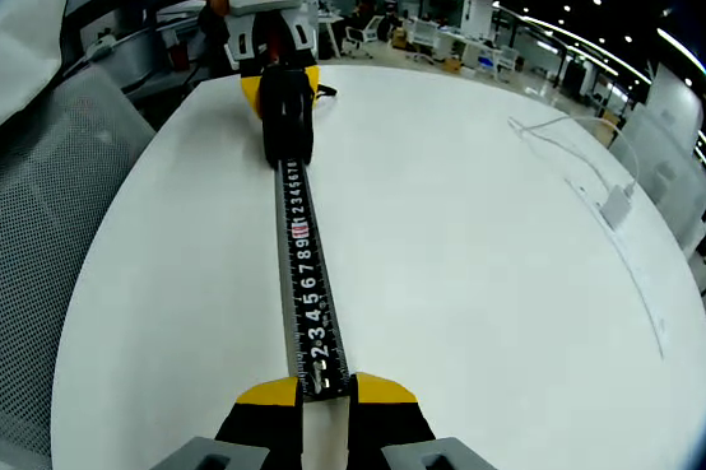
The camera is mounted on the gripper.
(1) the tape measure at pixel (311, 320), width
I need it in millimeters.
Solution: About 25mm.
